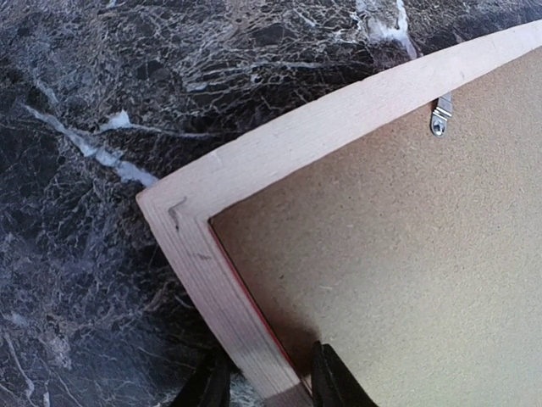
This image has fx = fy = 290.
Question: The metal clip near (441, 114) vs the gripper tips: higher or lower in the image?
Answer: Higher.

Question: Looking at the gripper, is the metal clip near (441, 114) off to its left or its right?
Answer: Right.

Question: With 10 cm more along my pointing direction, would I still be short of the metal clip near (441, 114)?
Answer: No.

